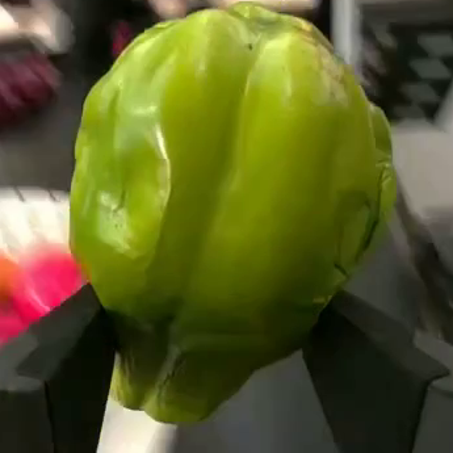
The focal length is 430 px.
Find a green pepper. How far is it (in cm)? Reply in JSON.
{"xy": [234, 184], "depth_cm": 6.8}
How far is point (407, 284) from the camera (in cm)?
36.9
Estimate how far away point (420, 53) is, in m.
0.63
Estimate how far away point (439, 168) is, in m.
0.70
